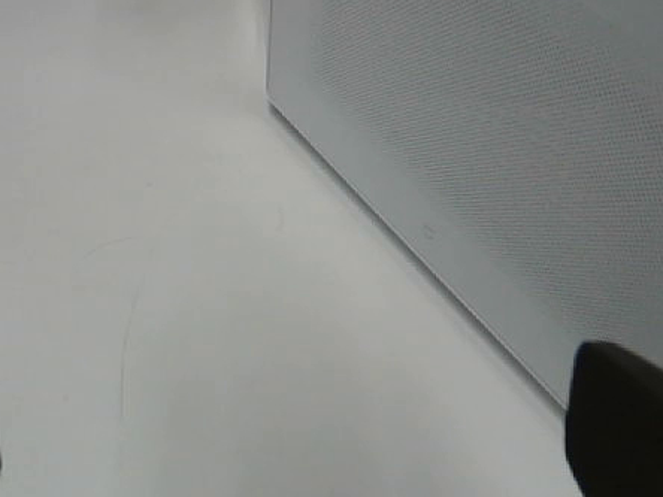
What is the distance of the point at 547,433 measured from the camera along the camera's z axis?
15.92 inches

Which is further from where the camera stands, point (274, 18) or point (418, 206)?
point (274, 18)

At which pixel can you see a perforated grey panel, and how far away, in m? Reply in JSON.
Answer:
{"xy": [527, 139], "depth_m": 0.340}

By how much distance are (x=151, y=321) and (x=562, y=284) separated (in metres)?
0.223

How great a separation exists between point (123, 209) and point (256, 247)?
0.091 m

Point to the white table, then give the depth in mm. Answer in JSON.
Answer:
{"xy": [76, 214], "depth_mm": 465}

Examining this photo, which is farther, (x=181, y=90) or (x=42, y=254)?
(x=181, y=90)

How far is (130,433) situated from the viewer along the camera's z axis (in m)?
0.377

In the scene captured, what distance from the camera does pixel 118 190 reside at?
0.481m

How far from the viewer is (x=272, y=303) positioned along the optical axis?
1.435 feet

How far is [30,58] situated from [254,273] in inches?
10.58

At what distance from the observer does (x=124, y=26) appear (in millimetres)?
595

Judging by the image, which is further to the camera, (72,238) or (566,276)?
(72,238)

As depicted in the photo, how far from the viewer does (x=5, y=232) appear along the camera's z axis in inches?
17.69

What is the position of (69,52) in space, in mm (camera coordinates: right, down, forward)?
(-206, -154, 567)

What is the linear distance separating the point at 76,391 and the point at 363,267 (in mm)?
184

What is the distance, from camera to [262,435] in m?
0.385

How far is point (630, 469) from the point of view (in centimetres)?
10.7

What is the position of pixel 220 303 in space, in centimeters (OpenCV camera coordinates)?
(-6.6, 3.3, 43.3)
